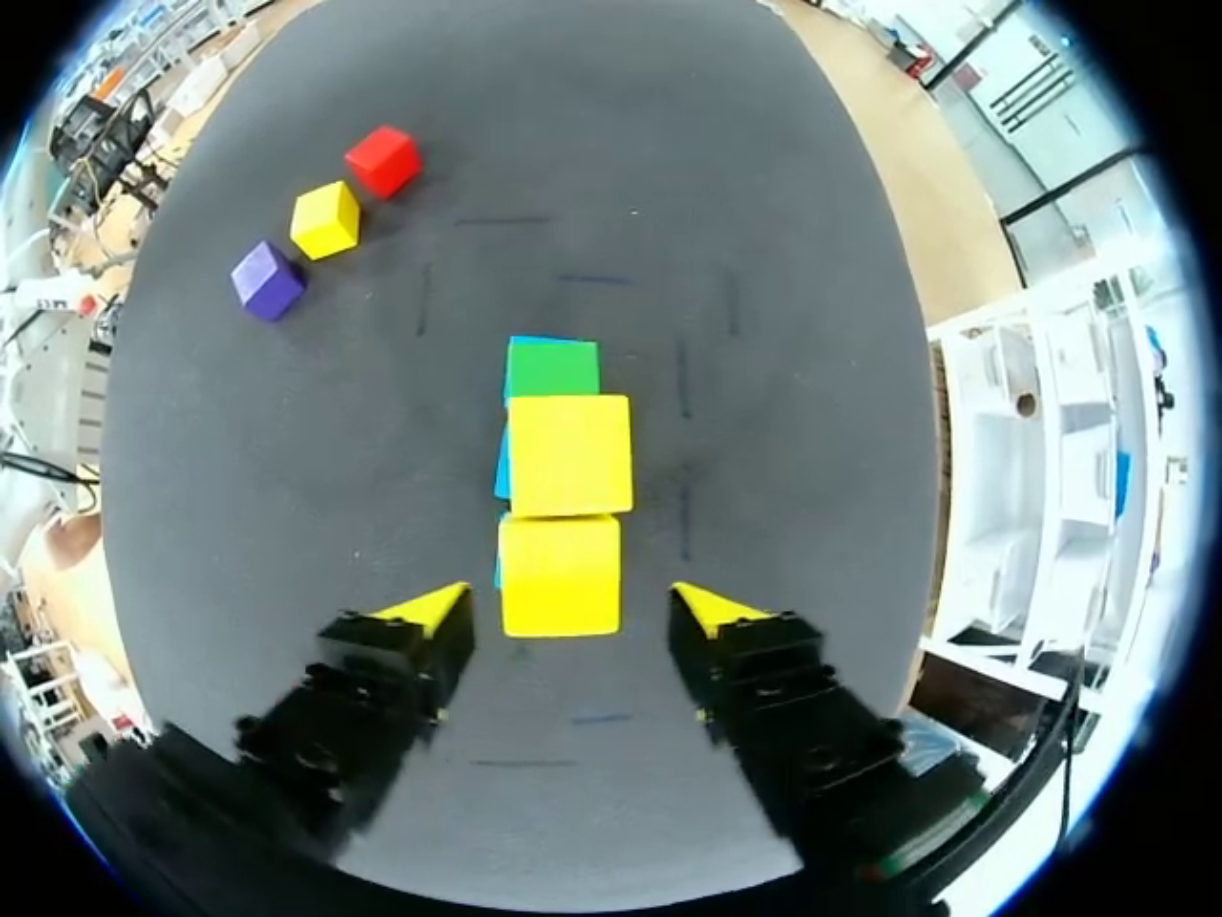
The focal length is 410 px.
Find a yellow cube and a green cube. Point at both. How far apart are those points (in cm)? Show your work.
Yellow cube: at (569, 440), depth ~ 9.9 cm
Green cube: at (545, 367), depth ~ 13.0 cm
Offset across the image ~ 2.6 cm
Depth offset = 13.0 - 9.9 = 3.1 cm
Straight-line distance = sqrt(offset across the image**2 + depth offset**2) = sqrt(2.6**2 + 3.1**2) = 4.0 cm
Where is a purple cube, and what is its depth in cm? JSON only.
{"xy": [270, 285], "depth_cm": 15.1}
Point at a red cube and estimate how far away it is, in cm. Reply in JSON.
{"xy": [384, 161], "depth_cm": 15.9}
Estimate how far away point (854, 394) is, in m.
0.206
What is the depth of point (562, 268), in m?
0.192
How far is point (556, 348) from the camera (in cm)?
13.1
